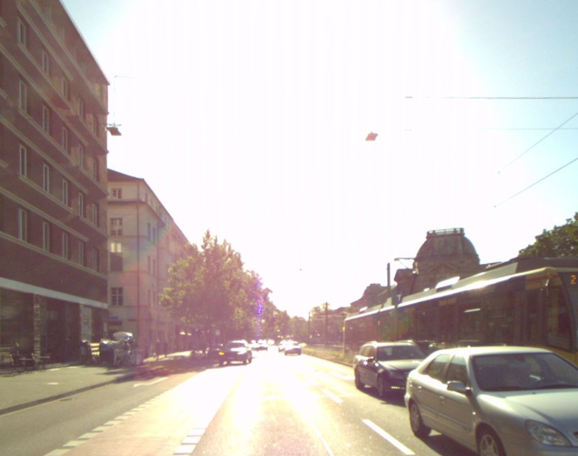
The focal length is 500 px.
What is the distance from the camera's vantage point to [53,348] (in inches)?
1136

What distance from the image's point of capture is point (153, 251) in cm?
5197

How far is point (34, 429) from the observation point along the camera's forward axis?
368 inches

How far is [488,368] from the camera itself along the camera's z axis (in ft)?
20.4

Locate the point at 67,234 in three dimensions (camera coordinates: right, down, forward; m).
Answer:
(-13.06, 0.42, 29.43)

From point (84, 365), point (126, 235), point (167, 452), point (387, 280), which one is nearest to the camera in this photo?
point (167, 452)

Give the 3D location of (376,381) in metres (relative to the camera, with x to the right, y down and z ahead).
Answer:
(2.32, 4.02, 12.81)

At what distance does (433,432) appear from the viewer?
667 cm

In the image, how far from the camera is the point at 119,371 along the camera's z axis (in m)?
25.6

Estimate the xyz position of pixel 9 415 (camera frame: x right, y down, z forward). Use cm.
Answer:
(-682, 444, 1109)

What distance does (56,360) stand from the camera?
29550mm

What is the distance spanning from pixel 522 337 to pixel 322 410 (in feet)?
17.0

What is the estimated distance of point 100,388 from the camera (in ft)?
57.9

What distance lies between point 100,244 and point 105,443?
94.4ft

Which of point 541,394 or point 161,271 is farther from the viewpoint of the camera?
point 161,271

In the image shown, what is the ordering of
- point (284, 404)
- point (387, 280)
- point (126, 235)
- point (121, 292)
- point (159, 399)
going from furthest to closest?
point (121, 292)
point (126, 235)
point (387, 280)
point (159, 399)
point (284, 404)

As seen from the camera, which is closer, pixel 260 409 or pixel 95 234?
pixel 260 409

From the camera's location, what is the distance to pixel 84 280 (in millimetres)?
31043

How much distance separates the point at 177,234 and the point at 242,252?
10.4 meters

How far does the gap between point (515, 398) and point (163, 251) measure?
51.4 metres

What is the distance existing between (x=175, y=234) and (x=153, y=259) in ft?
38.6

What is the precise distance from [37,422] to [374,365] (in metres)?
8.69
